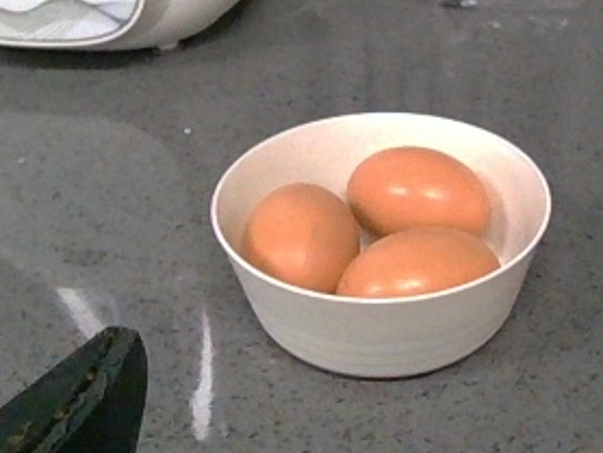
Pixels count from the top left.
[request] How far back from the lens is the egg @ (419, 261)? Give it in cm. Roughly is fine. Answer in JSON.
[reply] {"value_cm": 28}
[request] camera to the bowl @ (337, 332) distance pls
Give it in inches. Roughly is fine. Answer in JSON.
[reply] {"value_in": 11}
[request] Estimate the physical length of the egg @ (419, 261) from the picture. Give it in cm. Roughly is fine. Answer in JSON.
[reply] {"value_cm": 5}
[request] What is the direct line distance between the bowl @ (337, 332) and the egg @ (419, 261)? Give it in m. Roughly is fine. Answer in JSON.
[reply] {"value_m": 0.03}
